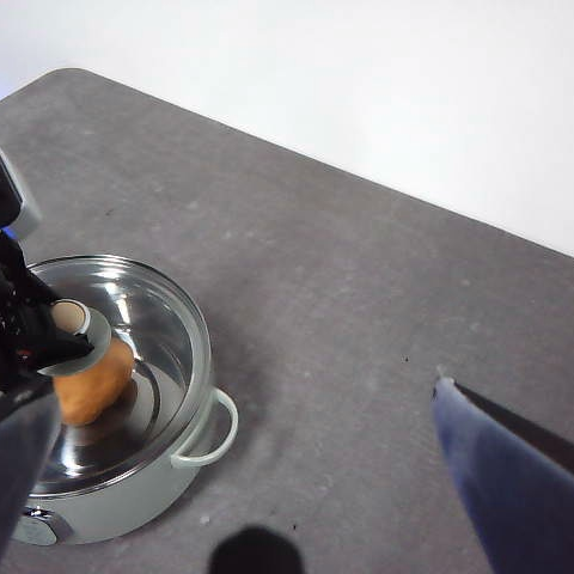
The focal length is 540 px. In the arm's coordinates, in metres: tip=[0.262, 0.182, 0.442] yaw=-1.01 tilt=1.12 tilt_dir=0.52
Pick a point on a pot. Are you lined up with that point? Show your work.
Pot: at (130, 490)
Where the gripper would land if it went straight down: below the image
Gap right in the image ≈ -0.063 m
Gap up in the image ≈ 0.101 m
Image right, in the arm's axes = (cos(yaw), sin(yaw)) = (cos(-1.01), sin(-1.01)) = (0.532, -0.847)
Image up, in the arm's axes = (-sin(yaw), cos(yaw)) = (0.847, 0.532)
Move = gap right · image right + gap up · image up = -0.063 · (0.532, -0.847) + 0.101 · (0.847, 0.532) = (0.052, 0.107) m
New position = tip + move = (0.262, 0.182) + (0.052, 0.107) = (0.314, 0.289) m
Distance to move = √(0.052² + 0.107²) = 0.119 m
Lined up (within 0.02 m)? 0.119 ≥ 0.02, so no
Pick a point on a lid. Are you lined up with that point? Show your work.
Lid: at (156, 323)
Where the gripper would land if it went straight down: below the image
Gap right in the image ≈ -0.063 m
Gap up in the image ≈ 0.266 m
Image right, in the arm's axes = (cos(yaw), sin(yaw)) = (cos(-1.01), sin(-1.01)) = (0.532, -0.847)
Image up, in the arm's axes = (-sin(yaw), cos(yaw)) = (0.847, 0.532)
Move = gap right · image right + gap up · image up = -0.063 · (0.532, -0.847) + 0.266 · (0.847, 0.532) = (0.192, 0.195) m
New position = tip + move = (0.262, 0.182) + (0.192, 0.195) = (0.454, 0.377) m
Distance to move = √(0.192² + 0.195²) = 0.274 m
Lined up (within 0.02 m)? 0.274 ≥ 0.02, so no
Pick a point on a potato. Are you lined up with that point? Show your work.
Potato: at (96, 382)
Where the gripper would land if it went straight down: below the image
Gap right in the image ≈ -0.110 m
Gap up in the image ≈ 0.203 m
Image right, in the arm's axes = (cos(yaw), sin(yaw)) = (cos(-1.01), sin(-1.01)) = (0.532, -0.847)
Image up, in the arm's axes = (-sin(yaw), cos(yaw)) = (0.847, 0.532)
Move = gap right · image right + gap up · image up = -0.110 · (0.532, -0.847) + 0.203 · (0.847, 0.532) = (0.113, 0.201) m
New position = tip + move = (0.262, 0.182) + (0.113, 0.201) = (0.375, 0.383) m
Distance to move = √(0.113² + 0.201²) = 0.231 m
Lined up (within 0.02 m)? 0.231 ≥ 0.02, so no
